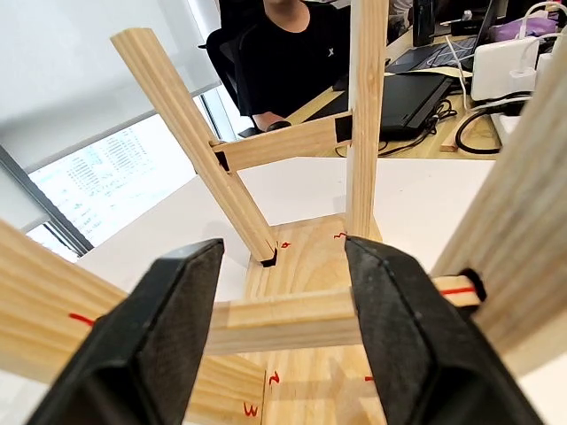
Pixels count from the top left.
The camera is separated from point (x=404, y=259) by 0.073 m.
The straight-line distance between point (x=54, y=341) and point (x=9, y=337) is 0.013 m.
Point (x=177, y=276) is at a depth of 0.069 m.
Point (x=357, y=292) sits 0.090 m from the camera.
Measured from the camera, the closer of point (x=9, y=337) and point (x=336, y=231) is point (x=9, y=337).
